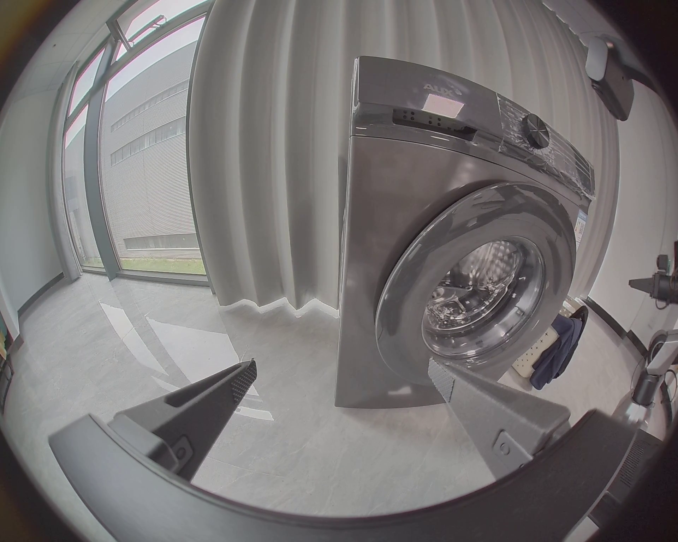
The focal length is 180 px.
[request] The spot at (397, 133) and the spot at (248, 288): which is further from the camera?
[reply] The spot at (248, 288).
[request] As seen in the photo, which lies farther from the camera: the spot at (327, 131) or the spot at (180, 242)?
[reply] The spot at (180, 242).
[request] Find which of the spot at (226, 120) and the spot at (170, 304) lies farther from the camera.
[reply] The spot at (170, 304).
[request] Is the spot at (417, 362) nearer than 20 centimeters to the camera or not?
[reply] Nope.
